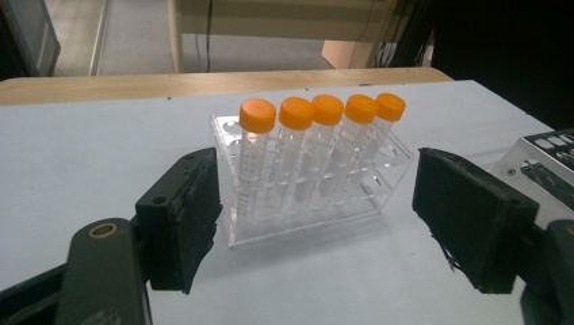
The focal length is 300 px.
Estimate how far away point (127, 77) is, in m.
0.43
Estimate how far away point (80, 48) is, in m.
1.82
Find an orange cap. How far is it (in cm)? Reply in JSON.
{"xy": [257, 113], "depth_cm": 16.6}
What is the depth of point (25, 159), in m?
0.26
